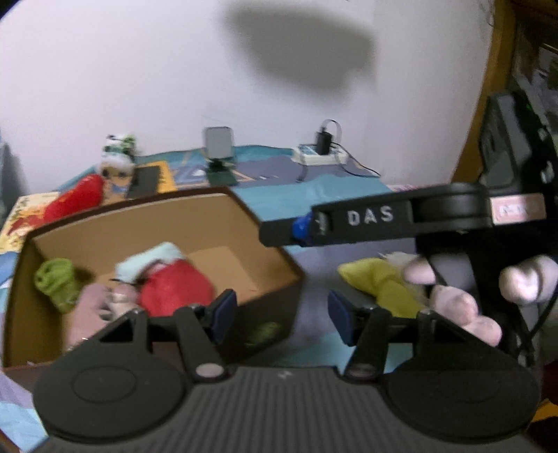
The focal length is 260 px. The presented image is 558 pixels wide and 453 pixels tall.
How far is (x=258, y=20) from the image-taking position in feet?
1.630

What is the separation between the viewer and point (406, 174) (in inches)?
43.92

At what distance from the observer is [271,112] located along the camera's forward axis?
2.253 feet

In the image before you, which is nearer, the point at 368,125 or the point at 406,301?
the point at 406,301

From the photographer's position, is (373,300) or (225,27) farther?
(225,27)

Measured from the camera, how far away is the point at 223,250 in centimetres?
40.9

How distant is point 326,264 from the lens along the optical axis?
417 mm

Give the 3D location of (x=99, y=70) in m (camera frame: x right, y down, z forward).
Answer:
(-0.444, -0.382, 0.401)

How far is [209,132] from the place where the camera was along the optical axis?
1.845ft

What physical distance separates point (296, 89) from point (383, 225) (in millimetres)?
701

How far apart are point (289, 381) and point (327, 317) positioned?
0.295m

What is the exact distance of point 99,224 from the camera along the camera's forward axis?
0.284 m

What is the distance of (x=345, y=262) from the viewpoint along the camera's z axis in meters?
0.427

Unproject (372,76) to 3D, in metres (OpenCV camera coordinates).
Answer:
(0.288, -0.521, 0.728)

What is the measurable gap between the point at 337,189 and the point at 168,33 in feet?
1.914

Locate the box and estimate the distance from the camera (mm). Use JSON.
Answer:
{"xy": [195, 216], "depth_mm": 366}

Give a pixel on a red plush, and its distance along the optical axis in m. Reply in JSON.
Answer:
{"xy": [174, 285], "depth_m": 0.258}

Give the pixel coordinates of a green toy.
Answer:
(55,282)

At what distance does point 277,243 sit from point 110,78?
616 millimetres

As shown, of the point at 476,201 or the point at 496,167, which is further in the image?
the point at 496,167
